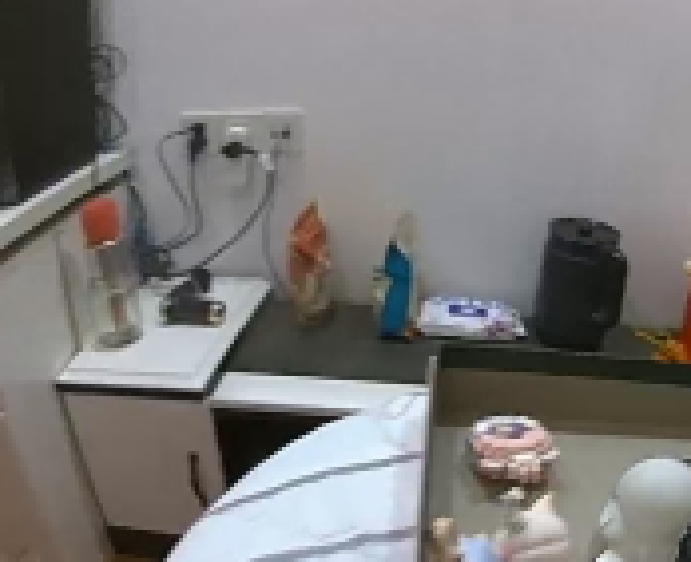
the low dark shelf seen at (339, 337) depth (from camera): 122 centimetres.
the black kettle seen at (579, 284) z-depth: 109 centimetres.
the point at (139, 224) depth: 136 centimetres.
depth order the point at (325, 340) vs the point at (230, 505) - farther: The point at (325, 340).
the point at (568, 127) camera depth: 114 centimetres.
